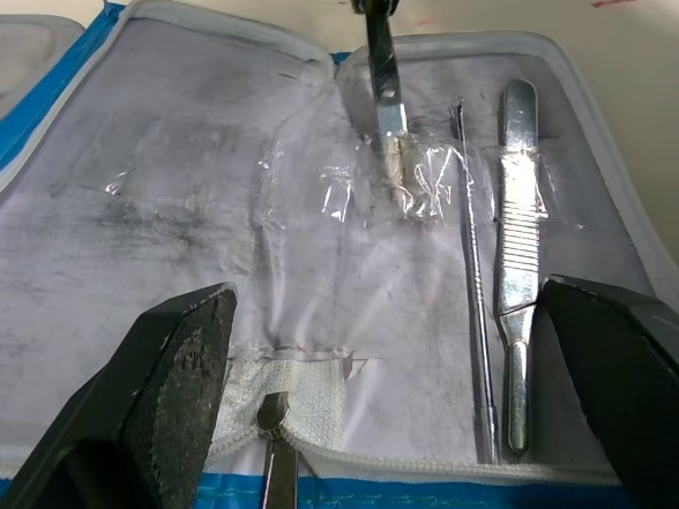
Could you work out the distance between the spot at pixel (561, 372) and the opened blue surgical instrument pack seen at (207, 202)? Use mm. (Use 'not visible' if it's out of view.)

Roughly 91 mm.

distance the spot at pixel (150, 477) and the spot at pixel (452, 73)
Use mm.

That's roughly 141 mm.

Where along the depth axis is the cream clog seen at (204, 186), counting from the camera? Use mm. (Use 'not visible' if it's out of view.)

not visible

